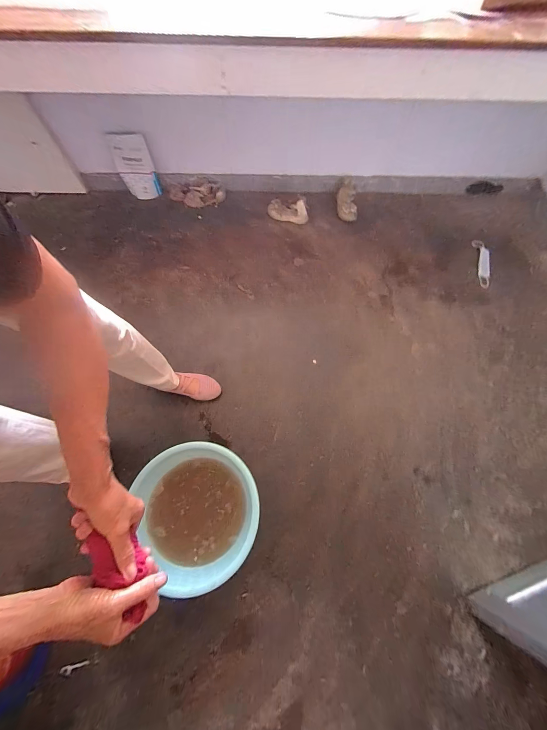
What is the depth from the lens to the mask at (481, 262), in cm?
118.3
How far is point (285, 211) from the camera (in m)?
1.202
